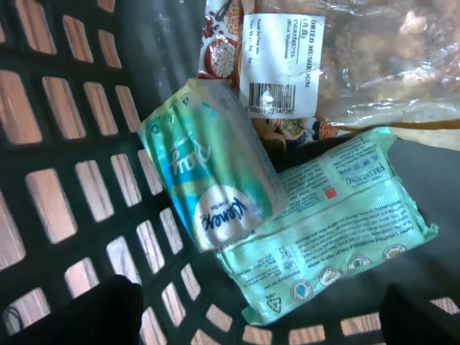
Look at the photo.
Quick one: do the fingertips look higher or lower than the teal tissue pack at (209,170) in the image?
The fingertips are lower in the image.
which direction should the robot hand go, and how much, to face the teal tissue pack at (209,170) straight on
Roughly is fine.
23 millimeters left and 10 millimeters up in the end effector's frame.
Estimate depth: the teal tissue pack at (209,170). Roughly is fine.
The teal tissue pack at (209,170) sits about 152 millimeters away.
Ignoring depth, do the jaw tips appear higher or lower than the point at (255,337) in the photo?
The jaw tips are higher in the photo.
